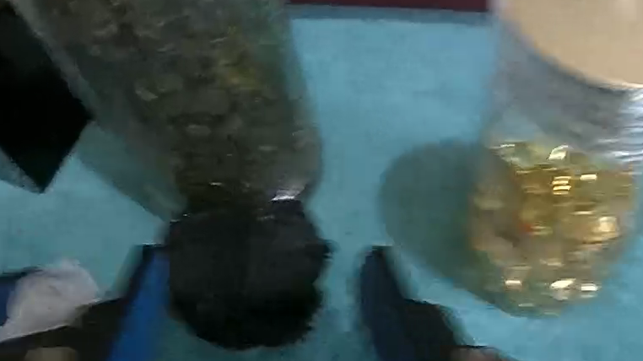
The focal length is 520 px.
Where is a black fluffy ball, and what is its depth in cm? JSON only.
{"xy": [244, 280], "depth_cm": 10.9}
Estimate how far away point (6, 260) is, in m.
0.169
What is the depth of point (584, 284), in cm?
9.8
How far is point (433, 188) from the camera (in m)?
0.143
